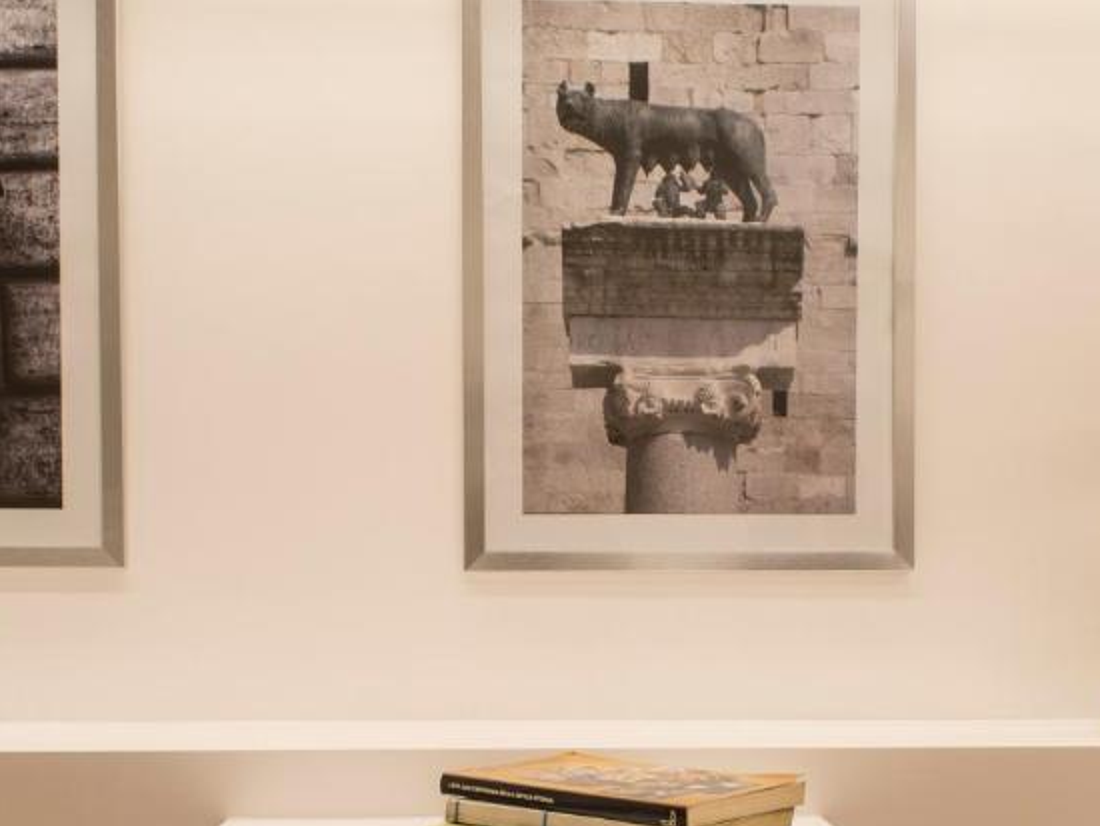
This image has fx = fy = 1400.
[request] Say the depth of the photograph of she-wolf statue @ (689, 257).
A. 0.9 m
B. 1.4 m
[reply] B
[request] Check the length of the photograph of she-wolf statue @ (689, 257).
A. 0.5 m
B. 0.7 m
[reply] A
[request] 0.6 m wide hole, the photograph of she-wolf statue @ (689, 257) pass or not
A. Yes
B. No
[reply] A
